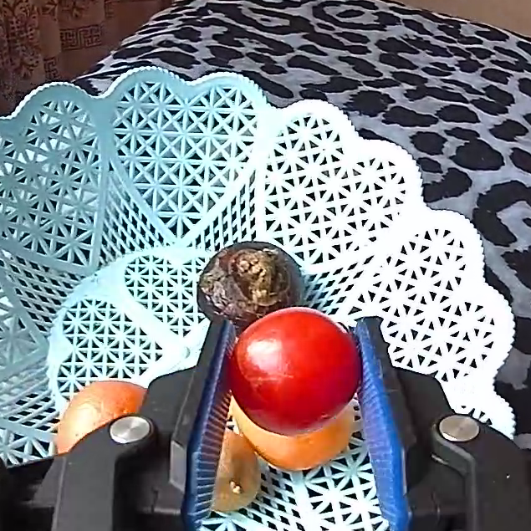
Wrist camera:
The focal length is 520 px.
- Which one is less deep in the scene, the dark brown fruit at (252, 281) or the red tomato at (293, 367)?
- Of the dark brown fruit at (252, 281) and the red tomato at (293, 367), nearest the camera position is the red tomato.
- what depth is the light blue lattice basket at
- The light blue lattice basket appears at a camera distance of 0.190 m.
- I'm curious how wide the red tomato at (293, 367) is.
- The red tomato at (293, 367) is approximately 0.028 m in width.
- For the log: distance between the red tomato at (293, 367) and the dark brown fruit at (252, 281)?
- Straight-line distance, the red tomato at (293, 367) to the dark brown fruit at (252, 281): 0.087 m.
